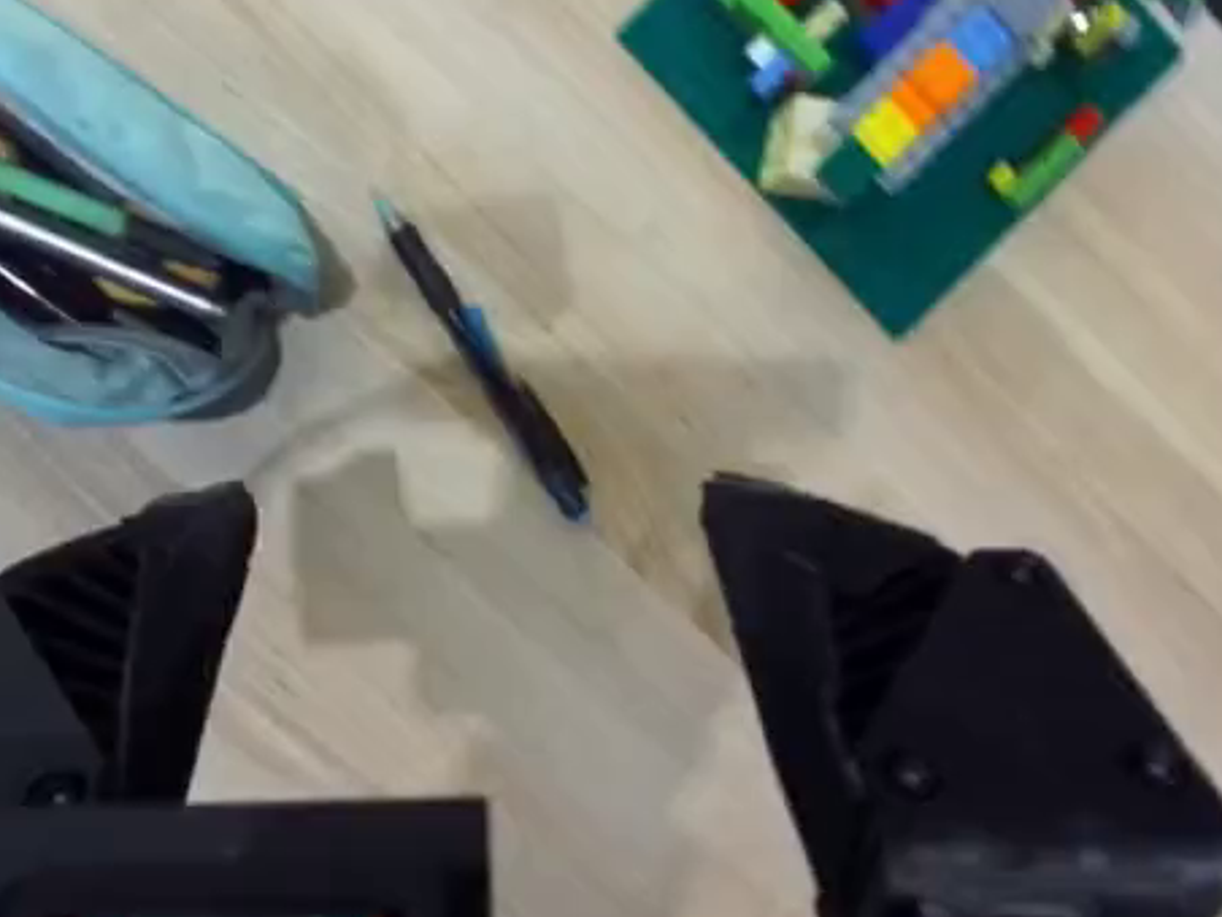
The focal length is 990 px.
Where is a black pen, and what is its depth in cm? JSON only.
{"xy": [517, 404], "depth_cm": 37.3}
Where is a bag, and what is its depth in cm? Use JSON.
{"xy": [85, 377], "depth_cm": 30.1}
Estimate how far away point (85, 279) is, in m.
0.336
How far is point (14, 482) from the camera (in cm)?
37.0
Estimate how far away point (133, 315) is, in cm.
34.3
